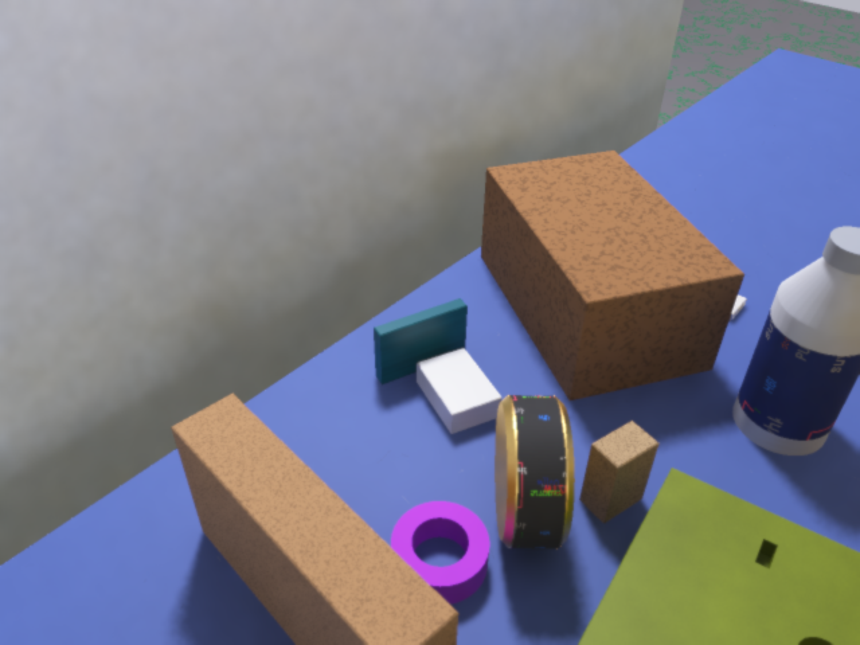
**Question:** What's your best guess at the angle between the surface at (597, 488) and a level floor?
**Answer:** Approx. 90 deg

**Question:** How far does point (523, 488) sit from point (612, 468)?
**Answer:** Approx. 66 mm

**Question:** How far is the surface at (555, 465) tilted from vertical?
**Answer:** Approx. 54 deg

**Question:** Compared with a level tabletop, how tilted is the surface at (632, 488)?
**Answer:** Approx. 90 deg

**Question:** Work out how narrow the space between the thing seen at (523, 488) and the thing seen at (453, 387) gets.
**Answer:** Approx. 36 mm

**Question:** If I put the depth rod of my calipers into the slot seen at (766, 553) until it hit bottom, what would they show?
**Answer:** Approx. 11 mm

